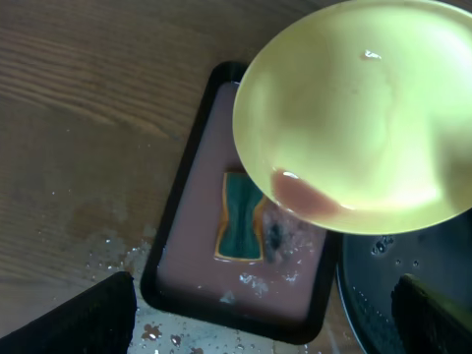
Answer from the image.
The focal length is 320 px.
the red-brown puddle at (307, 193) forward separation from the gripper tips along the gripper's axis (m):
0.14
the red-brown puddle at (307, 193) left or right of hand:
right
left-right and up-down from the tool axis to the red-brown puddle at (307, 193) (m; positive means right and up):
(0.03, -0.04)
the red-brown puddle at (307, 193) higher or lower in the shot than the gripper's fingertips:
higher
